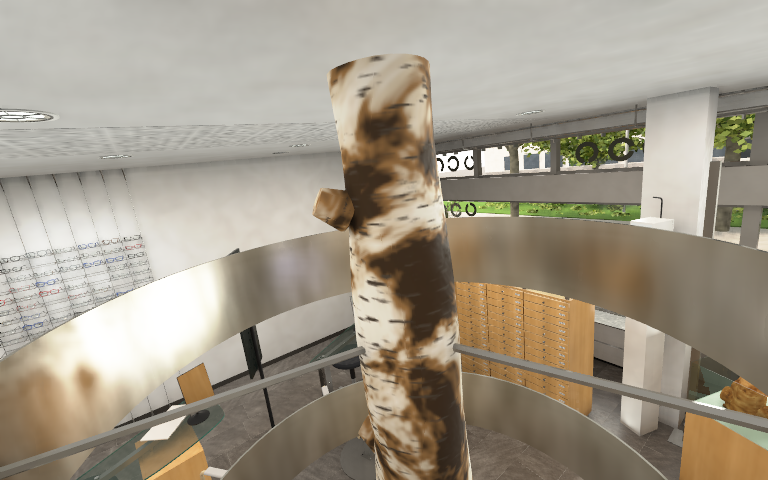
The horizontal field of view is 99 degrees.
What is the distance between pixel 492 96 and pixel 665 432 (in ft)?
10.322

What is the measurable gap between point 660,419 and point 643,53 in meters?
3.178

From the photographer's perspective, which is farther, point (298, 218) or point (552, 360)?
point (298, 218)

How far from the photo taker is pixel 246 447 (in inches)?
122.20

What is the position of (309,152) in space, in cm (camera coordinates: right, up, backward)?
(-93.9, 110.3, -417.7)

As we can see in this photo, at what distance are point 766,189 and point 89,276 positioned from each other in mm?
5886

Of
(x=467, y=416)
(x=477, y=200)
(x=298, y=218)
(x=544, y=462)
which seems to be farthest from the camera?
(x=477, y=200)

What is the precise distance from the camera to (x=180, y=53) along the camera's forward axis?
2.188 feet

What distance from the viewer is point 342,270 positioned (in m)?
0.943

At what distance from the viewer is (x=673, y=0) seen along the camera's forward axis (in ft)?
2.256

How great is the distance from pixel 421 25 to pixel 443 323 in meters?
0.587

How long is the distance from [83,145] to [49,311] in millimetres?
2452

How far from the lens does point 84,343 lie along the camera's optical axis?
47.9cm

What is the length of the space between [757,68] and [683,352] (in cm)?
205.2

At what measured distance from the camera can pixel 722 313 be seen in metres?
0.486

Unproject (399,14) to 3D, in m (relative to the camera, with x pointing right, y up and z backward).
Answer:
(0.028, 0.412, -0.606)

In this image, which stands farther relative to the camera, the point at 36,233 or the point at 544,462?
the point at 36,233

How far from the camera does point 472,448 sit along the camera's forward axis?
9.244 ft

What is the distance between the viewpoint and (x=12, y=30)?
50.8 centimetres

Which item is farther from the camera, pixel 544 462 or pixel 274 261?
pixel 544 462

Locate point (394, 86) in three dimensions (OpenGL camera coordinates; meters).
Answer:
(0.011, 0.168, -0.362)

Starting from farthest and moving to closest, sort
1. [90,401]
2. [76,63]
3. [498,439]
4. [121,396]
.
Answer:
1. [498,439]
2. [76,63]
3. [121,396]
4. [90,401]

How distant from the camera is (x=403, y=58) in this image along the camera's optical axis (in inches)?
14.10
